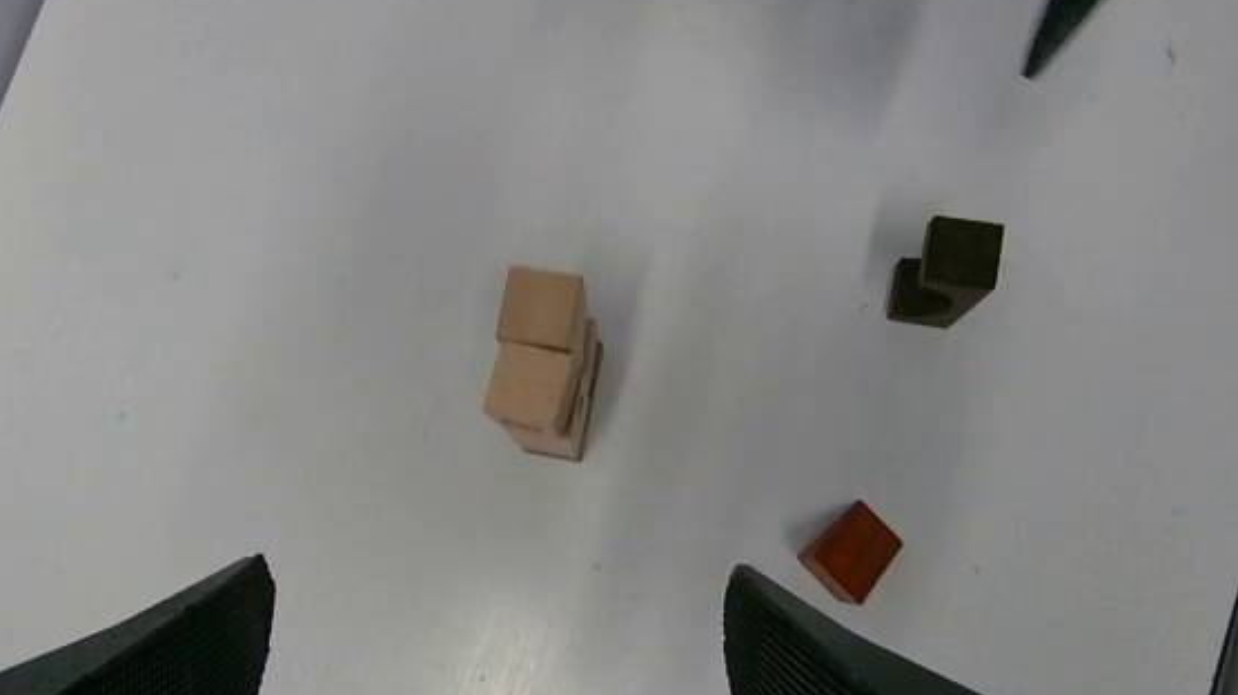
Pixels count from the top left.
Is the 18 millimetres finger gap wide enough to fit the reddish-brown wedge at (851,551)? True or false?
false
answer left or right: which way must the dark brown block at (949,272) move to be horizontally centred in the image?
left
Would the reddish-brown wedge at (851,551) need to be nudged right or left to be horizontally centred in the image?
left
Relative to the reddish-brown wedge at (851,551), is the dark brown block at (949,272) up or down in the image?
up
